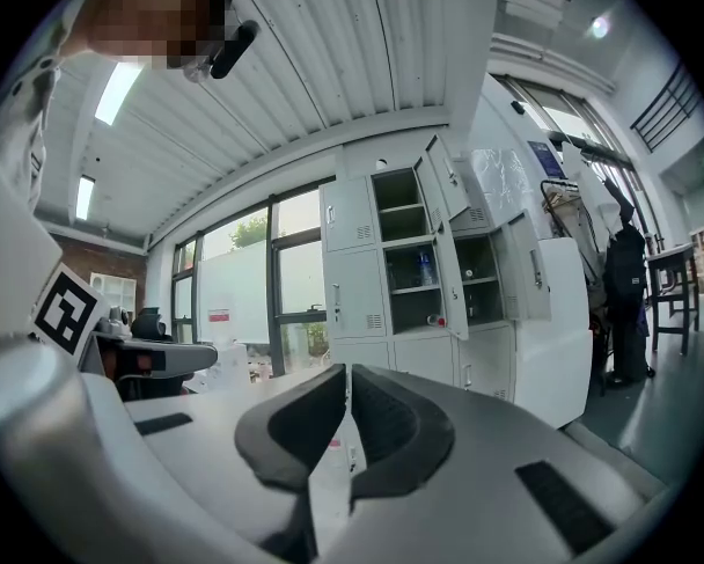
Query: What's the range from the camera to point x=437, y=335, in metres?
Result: approximately 0.738 metres
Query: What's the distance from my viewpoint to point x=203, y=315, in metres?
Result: approximately 2.247 metres
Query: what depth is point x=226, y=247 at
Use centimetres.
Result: approximately 229.7 centimetres
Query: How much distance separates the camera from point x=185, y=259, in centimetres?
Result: approximately 258.9 centimetres
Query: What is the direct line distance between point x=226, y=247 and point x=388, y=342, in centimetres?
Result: approximately 270.1 centimetres
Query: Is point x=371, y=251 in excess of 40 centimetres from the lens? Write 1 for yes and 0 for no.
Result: 1
